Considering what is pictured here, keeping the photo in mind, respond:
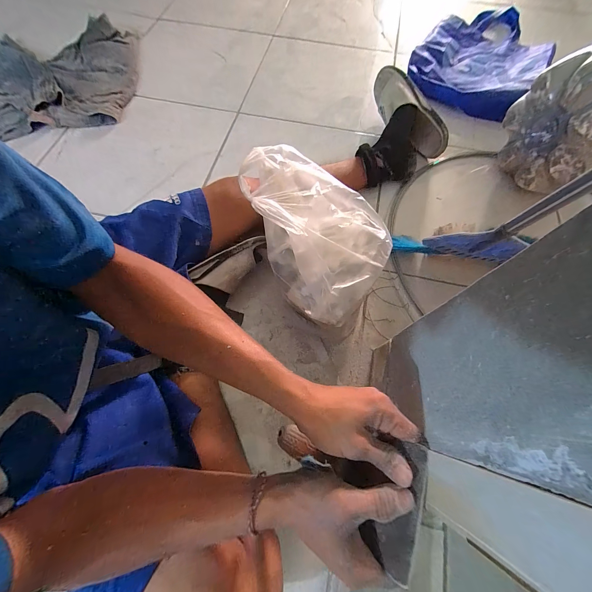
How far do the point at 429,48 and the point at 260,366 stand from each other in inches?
42.51

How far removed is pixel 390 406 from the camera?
0.778 feet

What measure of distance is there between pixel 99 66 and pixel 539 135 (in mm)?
1162

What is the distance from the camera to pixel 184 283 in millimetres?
267

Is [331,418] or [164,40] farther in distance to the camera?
[164,40]

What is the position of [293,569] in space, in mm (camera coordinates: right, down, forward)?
(-4, 373, 361)

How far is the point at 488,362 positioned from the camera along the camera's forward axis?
0.180m

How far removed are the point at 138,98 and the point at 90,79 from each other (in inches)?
6.09

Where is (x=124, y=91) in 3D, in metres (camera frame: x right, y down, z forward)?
(-0.471, -0.561, 0.726)

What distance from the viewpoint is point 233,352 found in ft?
0.798

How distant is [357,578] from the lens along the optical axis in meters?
0.199

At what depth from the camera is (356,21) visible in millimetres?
920

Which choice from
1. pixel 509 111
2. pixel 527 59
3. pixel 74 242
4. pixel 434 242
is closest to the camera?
pixel 74 242

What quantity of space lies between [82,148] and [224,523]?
87.0cm

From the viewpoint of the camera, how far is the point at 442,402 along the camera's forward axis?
22.5cm

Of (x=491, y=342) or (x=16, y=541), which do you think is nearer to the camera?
(x=491, y=342)

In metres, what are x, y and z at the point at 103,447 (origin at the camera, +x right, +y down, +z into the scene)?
(-0.228, 0.180, 0.315)

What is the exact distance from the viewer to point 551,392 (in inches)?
5.17

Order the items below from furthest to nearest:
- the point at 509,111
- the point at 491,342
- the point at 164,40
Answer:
the point at 164,40
the point at 509,111
the point at 491,342

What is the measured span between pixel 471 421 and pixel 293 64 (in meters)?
1.048

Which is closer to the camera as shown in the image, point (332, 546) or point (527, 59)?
point (332, 546)

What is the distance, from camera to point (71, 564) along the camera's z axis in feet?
0.709

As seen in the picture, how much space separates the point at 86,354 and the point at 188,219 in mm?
265
